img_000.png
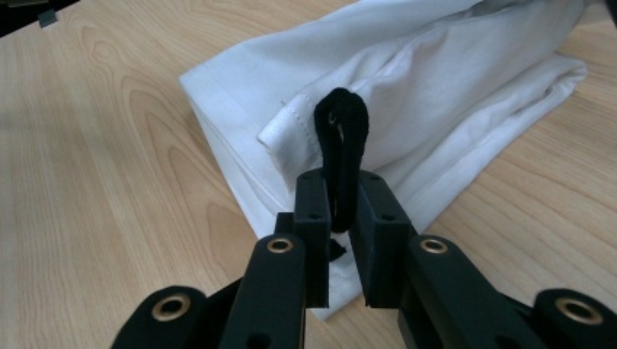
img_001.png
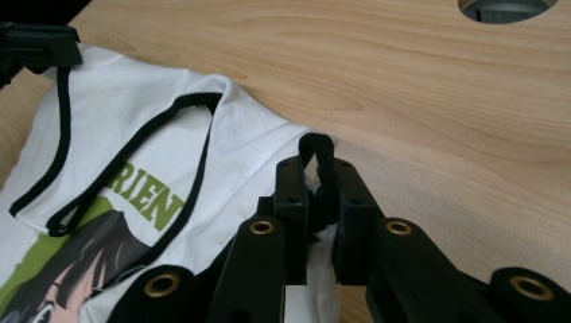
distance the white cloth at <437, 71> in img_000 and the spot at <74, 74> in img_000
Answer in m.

~0.321 m

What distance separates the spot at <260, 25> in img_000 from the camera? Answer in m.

~0.277 m

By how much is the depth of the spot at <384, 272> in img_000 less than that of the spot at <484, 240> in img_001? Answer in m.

0.046 m

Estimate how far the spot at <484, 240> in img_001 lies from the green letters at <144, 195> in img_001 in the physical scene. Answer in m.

~0.196 m

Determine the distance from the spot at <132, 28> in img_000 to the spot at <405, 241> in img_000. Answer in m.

~0.372 m

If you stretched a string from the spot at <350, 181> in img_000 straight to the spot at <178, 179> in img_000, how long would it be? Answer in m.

~0.127 m

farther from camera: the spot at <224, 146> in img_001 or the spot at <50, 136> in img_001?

The spot at <50, 136> in img_001

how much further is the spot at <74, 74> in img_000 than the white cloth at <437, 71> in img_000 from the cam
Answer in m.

~0.167 m

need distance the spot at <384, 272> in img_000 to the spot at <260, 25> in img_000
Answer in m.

~0.261 m

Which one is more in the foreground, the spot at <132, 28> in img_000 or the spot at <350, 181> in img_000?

The spot at <350, 181> in img_000

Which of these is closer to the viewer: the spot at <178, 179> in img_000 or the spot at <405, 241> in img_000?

The spot at <405, 241> in img_000

